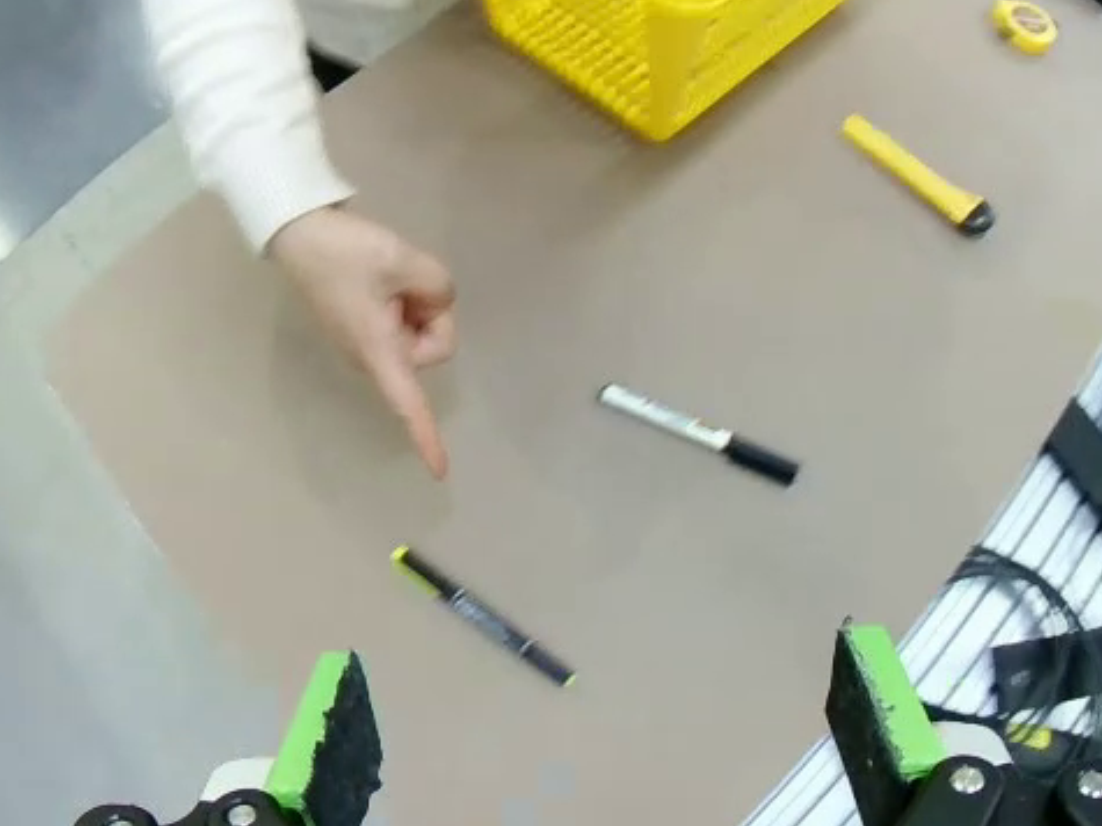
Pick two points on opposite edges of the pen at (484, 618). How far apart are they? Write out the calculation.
Physical span ≈ 13.5 cm
Endpoints: (395, 550), (570, 684)
Span in the image = √((570 − 395)² + (684 − 550)²) = 220 px
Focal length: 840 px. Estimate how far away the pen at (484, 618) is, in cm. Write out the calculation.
Depth = focal length × physical span / span in the image = 840 × 13.5 / 220 = 51.5 cm
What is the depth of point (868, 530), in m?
0.521
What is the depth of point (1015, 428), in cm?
54.7
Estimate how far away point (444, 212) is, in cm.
59.4
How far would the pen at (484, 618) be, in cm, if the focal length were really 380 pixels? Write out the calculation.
Depth = focal length × physical span / span in the image = 380 × 13.5 / 220 = 23.3 cm
